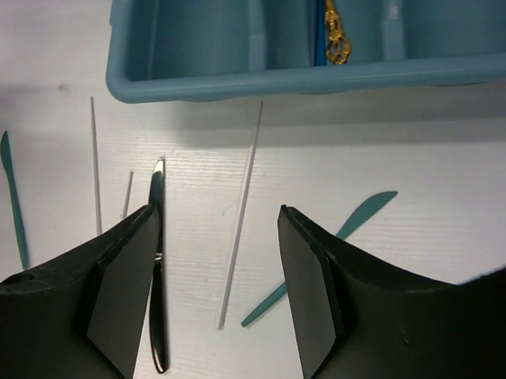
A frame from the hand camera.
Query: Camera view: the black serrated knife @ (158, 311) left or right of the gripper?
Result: Left.
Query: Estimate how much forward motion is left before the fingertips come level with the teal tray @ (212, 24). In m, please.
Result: 0.297 m.
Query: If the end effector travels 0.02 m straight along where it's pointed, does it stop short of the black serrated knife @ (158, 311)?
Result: Yes.
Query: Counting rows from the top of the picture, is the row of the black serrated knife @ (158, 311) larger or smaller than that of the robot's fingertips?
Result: Larger.
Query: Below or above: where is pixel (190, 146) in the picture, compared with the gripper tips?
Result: Above.
